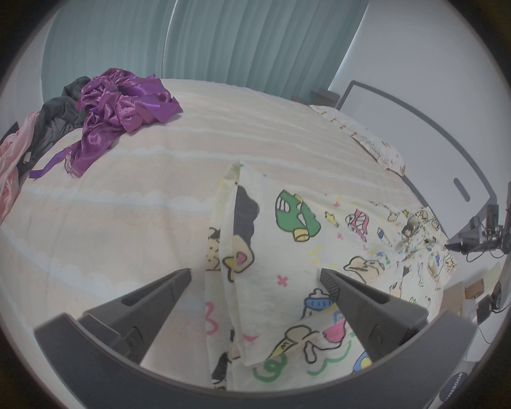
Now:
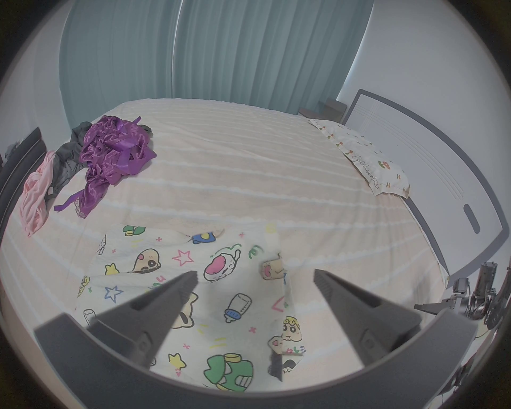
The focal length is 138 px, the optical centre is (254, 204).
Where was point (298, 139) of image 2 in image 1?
[310, 119]
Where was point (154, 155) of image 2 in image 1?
[180, 110]
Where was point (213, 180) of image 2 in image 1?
[269, 135]
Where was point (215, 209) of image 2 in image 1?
[292, 160]
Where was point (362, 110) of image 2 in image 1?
[355, 99]
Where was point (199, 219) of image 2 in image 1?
[283, 167]
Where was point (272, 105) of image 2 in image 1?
[267, 91]
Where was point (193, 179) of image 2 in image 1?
[247, 132]
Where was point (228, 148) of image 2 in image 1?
[262, 114]
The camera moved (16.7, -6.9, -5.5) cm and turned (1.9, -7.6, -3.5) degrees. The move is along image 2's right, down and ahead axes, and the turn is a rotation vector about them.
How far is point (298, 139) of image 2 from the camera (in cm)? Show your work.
Match in image 1: (310, 119)
Lens distortion: too large to triangulate
Depth ≈ 61.1 cm
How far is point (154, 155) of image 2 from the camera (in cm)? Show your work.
Match in image 1: (180, 110)
Lens distortion: too large to triangulate
Depth ≈ 32.3 cm
